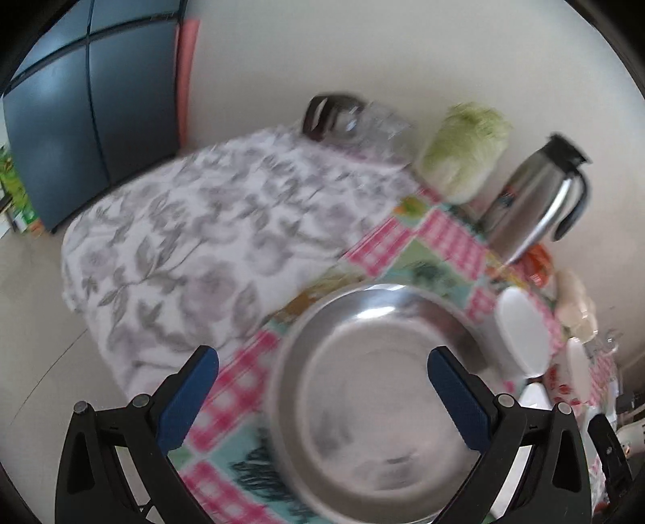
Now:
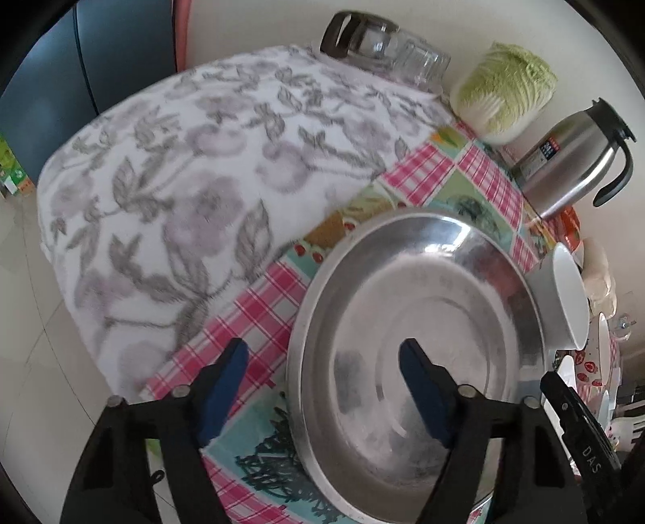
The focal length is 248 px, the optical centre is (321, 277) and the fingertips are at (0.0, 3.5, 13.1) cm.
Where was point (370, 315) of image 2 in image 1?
[333, 364]
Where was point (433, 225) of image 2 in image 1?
[382, 295]
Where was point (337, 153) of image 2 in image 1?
[308, 240]
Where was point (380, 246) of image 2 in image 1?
[338, 312]
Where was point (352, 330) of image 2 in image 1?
[319, 375]
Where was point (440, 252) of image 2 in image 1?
[391, 313]
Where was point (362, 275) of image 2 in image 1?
[324, 334]
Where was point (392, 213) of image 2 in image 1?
[348, 287]
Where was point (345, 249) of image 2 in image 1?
[308, 317]
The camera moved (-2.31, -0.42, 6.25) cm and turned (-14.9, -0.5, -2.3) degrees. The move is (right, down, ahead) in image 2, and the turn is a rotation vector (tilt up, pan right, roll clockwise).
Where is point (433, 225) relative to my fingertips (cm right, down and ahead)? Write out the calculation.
Match in image 1: (382, 295)
Lens distortion: too large to triangulate
Depth by eye: about 16.8 cm
Right of the camera: about 8.3 cm
Down from the camera: about -3.8 cm
Offset = (right, down, depth) - fingertips = (8.3, -3.8, 16.8) - (0.0, 3.5, 13.1) = (8.3, -7.3, 3.7) cm
Is that point where the fingertips would close? no
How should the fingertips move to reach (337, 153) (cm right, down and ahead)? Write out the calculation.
Match in image 1: (308, 240)
Lens distortion: small
With the camera's turn undone = (308, 240) rotated by (14.9, 0.5, 2.3) degrees = (312, 169)
Disparity in x = 312 - 337 = -25 px
Pixels from centre = 312 - 321 = -9 px
Depth = (focal length * move right - pixels from centre * move ahead) / disparity = (248 * (-2.31) - (-9) * 6.25) / (-25) = (-572.88 - (-56.25)) / (-25) = -516.63 / (-25) = 20.7 cm
Right of the camera: about 1.4 cm
Down from the camera: about -11.3 cm
Offset = (right, down, depth) - fingertips = (1.4, -11.3, 20.7) - (0.0, 3.5, 13.1) = (1.4, -14.8, 7.6) cm
Is that point where the fingertips would close? no
